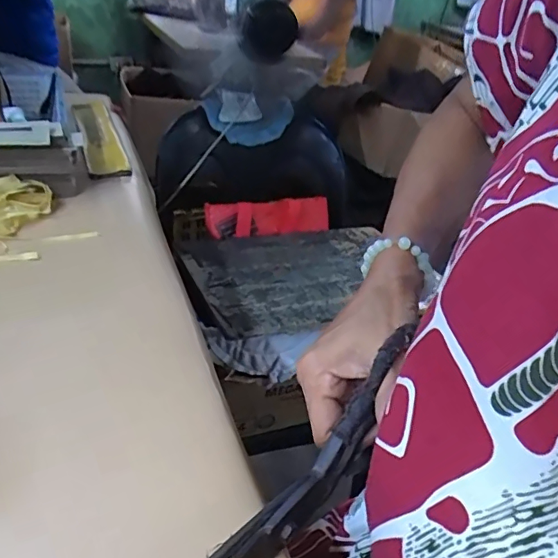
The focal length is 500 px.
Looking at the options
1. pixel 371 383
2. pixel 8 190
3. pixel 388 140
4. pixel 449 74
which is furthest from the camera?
pixel 449 74

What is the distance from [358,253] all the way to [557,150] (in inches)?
26.56

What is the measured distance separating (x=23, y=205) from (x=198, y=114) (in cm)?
48.5

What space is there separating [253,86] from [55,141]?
0.470 m

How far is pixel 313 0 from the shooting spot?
187.5 cm

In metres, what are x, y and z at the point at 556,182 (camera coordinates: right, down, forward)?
(0.093, -0.032, 0.169)

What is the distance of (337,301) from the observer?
69.0 centimetres

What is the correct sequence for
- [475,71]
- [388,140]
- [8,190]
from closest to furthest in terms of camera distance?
1. [475,71]
2. [8,190]
3. [388,140]

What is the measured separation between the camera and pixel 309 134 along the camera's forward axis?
103.2 centimetres

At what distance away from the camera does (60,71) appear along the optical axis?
1.838m

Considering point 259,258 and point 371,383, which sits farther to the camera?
point 259,258

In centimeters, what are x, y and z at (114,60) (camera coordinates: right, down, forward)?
(-76.1, -101.0, 231.9)

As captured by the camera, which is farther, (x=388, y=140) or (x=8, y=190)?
(x=388, y=140)

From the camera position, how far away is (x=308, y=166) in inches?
43.87

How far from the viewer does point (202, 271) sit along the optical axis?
71.8 cm

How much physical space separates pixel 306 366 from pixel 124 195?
1.124 feet

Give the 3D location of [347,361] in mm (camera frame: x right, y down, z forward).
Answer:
(38, 45, 276)

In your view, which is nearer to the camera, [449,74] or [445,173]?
[445,173]

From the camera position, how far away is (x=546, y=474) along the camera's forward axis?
5.75 inches

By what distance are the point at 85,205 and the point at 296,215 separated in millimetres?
438

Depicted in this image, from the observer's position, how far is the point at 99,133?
2.202ft

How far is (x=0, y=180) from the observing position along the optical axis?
0.456m

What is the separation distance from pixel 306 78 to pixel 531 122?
1.977m
